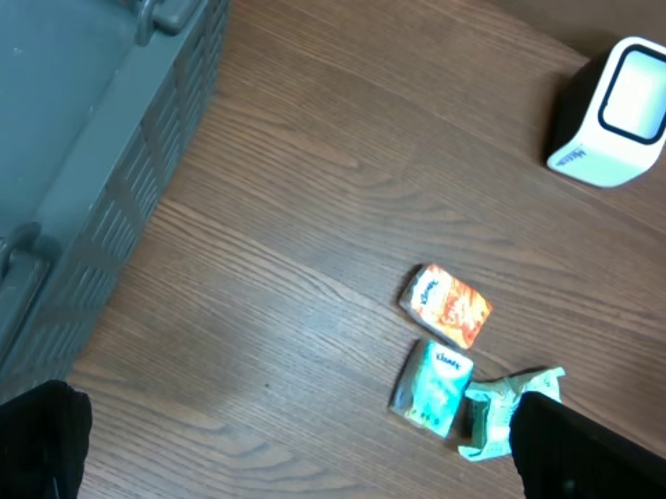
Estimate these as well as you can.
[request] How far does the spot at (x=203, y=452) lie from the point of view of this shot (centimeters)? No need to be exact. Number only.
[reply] 39
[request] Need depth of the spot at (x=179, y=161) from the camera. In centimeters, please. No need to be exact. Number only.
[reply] 42
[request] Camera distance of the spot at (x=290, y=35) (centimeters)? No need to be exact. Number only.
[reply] 47
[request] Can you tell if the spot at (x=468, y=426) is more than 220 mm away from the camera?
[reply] Yes.
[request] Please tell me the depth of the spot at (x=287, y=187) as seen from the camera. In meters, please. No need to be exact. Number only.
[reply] 0.44
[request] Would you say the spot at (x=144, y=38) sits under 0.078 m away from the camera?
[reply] No.
